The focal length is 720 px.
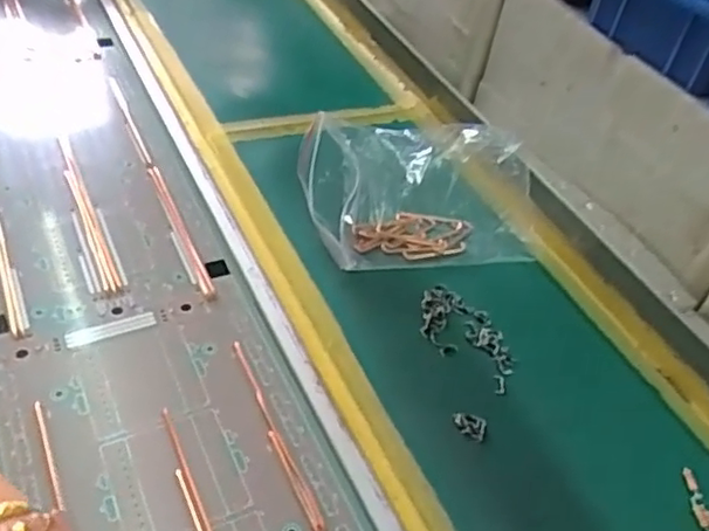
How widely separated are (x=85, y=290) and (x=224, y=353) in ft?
0.310

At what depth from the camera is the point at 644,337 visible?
43.0 centimetres

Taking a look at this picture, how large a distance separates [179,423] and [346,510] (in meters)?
0.095

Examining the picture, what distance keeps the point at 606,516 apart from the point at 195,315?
24.1 cm

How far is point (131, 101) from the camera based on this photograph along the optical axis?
0.576 m

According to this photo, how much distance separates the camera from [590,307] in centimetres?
44.5

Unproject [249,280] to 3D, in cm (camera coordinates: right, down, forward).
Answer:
(-6.3, 0.9, 43.9)

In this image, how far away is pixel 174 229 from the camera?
0.465m

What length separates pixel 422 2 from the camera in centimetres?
76.4

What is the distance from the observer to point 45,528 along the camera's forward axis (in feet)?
0.824

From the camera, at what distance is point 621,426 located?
383 millimetres

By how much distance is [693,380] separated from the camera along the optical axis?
16.10 inches

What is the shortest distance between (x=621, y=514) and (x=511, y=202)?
205 millimetres

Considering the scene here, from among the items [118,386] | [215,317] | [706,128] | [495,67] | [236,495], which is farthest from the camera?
[495,67]

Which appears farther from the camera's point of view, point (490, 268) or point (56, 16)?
point (56, 16)

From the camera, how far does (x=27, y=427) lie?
35.5 cm

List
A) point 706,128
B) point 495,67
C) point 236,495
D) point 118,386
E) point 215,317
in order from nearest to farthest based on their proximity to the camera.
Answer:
point 236,495 < point 118,386 < point 215,317 < point 706,128 < point 495,67

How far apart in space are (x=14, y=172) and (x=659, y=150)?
45.1cm

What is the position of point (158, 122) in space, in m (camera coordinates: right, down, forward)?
(-0.150, -0.110, 0.554)

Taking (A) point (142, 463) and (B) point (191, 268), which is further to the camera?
(B) point (191, 268)

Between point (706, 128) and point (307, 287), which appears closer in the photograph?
point (307, 287)

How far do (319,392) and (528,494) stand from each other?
116 mm

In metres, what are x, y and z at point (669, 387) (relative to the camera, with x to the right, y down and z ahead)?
(0.179, 0.070, 0.412)
